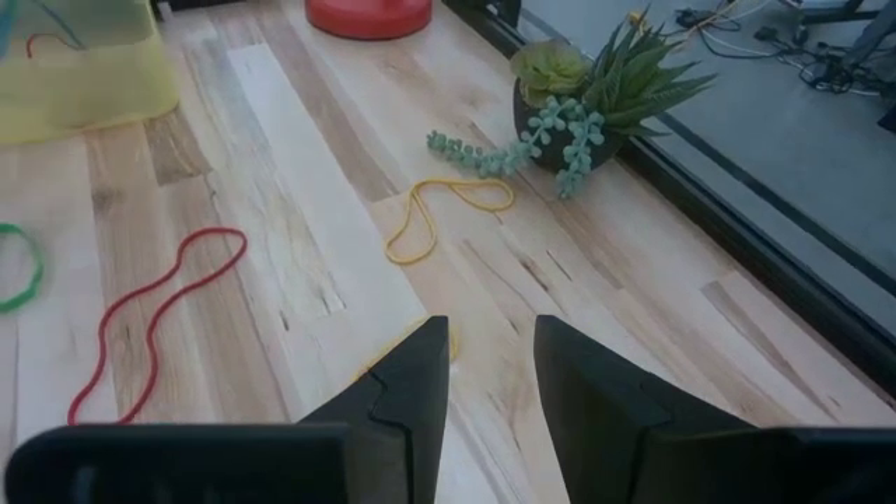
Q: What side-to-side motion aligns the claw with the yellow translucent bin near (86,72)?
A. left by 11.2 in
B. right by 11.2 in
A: A
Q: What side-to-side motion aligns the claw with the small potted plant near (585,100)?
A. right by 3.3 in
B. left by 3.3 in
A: A
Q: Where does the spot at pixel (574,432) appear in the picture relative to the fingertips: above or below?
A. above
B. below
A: B
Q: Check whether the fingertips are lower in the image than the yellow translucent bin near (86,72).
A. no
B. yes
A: B
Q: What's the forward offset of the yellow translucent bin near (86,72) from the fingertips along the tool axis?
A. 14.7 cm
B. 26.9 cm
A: B
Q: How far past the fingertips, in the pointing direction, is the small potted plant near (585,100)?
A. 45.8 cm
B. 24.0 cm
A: B
